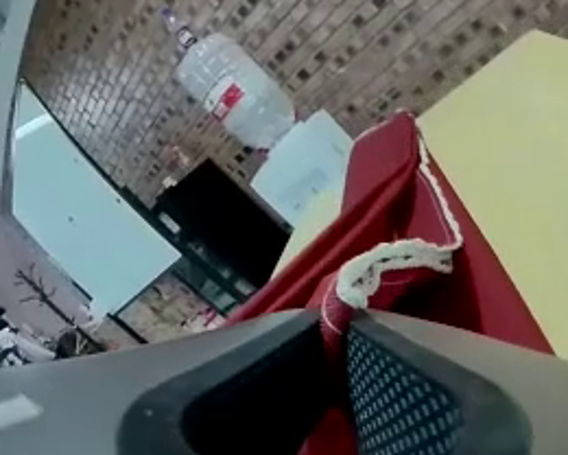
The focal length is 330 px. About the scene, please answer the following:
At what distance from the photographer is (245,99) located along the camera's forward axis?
3.490ft

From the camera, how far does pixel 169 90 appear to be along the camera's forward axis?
1.53 metres

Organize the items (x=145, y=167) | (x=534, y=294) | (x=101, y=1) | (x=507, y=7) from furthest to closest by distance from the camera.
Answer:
(x=145, y=167), (x=101, y=1), (x=507, y=7), (x=534, y=294)

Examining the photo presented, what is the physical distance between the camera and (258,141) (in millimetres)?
1163

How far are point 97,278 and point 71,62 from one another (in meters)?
1.23

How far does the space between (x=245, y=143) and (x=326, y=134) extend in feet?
0.99

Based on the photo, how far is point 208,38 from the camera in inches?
40.50

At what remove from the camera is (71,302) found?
11.430ft

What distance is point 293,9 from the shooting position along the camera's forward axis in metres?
1.09

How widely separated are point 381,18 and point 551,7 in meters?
0.65

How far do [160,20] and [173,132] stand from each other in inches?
22.47

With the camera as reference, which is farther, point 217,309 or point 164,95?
point 217,309

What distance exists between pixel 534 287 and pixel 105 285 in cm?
192.2

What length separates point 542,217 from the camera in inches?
8.71

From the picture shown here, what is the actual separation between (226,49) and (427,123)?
0.81 metres

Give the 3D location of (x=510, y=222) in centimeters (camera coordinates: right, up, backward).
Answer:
(19.6, -0.3, -25.1)

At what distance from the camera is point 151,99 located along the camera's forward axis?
1602 millimetres

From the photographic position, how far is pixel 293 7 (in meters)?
1.09

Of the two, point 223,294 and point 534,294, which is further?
point 223,294

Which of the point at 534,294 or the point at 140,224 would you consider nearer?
the point at 534,294

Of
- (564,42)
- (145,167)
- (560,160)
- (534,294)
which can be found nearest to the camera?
(534,294)

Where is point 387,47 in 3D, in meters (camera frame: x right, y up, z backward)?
(0.381, 0.668, -1.065)

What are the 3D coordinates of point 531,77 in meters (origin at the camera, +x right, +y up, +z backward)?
(0.339, 0.192, -0.341)
